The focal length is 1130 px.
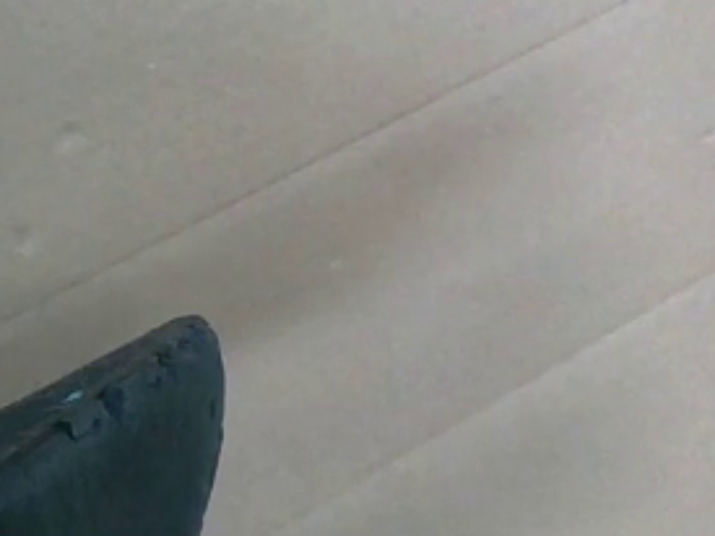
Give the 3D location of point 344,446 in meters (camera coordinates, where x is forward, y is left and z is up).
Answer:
(0.211, 0.001, -0.032)

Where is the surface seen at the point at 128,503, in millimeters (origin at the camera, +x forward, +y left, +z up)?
(125, 23, -24)

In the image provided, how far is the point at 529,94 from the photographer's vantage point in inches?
7.77

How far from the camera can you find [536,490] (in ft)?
0.740

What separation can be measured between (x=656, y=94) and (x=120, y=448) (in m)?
0.124

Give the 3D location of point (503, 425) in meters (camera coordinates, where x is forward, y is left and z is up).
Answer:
(0.219, -0.029, -0.030)

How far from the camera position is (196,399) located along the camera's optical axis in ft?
0.479

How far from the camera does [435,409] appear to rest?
0.213 meters

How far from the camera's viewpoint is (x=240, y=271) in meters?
0.195

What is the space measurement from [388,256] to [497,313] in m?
0.025

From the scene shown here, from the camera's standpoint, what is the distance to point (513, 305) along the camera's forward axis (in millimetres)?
210

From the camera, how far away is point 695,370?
0.227 m

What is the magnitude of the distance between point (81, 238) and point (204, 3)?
4.1 centimetres

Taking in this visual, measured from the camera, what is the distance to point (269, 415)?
0.205 meters

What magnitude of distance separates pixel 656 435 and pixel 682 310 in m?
0.028

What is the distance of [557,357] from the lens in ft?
0.710
